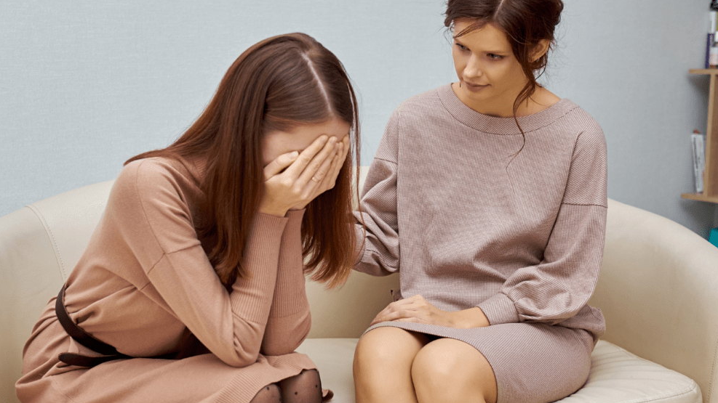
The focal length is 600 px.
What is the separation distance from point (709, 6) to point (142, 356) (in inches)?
104

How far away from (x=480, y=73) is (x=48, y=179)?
1.27 metres

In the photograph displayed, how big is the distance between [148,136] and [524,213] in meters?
1.14

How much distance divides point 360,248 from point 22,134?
3.40ft

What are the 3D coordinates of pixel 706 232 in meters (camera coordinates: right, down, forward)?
(1.61, 0.14, 2.79)

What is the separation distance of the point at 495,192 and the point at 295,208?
0.54 metres

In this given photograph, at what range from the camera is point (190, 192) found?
1014 millimetres

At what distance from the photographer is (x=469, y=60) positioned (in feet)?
4.08

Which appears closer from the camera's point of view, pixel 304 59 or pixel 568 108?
pixel 304 59

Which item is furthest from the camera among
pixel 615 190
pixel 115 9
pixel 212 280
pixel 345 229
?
pixel 615 190

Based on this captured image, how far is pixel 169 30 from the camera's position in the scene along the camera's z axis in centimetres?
178

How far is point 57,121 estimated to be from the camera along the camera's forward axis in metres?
1.72

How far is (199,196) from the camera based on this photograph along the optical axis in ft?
3.35

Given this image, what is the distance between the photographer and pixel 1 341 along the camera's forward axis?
1215 mm

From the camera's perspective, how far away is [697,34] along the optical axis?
2565 mm

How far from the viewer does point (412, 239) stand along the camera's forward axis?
4.71 ft

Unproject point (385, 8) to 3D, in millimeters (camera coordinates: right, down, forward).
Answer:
(90, -647, 2015)

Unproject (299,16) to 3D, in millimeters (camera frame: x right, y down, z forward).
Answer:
(-190, -591, 1921)

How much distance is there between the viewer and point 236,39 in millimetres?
1864

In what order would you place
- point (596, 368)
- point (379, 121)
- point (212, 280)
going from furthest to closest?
point (379, 121) → point (596, 368) → point (212, 280)

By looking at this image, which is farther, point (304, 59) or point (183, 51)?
point (183, 51)

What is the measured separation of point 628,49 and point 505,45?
1482 mm

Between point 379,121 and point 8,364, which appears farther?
point 379,121
